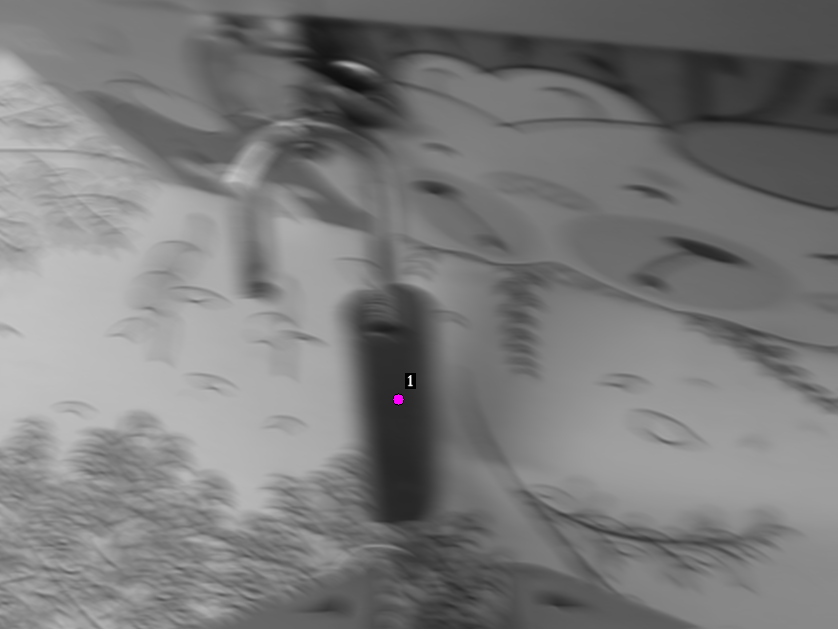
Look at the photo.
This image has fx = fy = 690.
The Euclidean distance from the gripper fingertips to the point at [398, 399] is 3.1 cm.
